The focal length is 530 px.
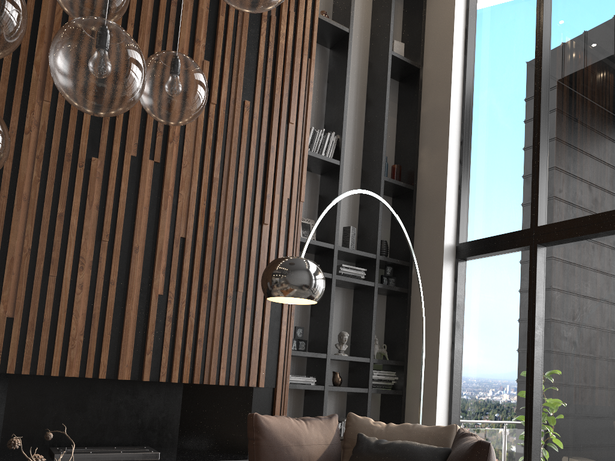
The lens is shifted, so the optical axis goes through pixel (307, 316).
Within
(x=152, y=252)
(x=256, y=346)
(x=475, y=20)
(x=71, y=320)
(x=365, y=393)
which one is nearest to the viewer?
(x=71, y=320)

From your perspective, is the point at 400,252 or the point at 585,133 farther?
the point at 400,252

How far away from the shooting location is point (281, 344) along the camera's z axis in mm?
4367

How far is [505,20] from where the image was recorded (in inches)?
202

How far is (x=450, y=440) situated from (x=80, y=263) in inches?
106

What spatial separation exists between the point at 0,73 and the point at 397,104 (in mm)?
3985

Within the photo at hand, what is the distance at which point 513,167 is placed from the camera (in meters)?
4.84

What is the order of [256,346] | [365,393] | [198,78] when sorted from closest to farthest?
[198,78] < [256,346] < [365,393]

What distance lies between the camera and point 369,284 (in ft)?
16.8

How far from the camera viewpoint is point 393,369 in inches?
214

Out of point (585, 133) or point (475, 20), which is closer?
point (585, 133)

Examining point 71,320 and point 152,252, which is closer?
point 71,320

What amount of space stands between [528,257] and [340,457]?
99.3 inches

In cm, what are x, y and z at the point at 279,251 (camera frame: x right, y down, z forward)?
(-23, -54, 441)

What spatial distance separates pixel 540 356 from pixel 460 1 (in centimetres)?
375

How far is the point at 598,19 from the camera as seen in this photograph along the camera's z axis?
431 cm

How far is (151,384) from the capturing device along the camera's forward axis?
424 centimetres

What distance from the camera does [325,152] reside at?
4.99 meters

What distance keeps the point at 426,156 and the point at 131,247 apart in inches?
127

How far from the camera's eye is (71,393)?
392cm

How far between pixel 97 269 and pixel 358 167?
3025mm

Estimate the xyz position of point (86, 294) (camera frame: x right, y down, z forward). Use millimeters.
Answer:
(-1509, -147, 3584)

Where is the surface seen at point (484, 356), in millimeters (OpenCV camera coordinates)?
(1637, 372, 4866)
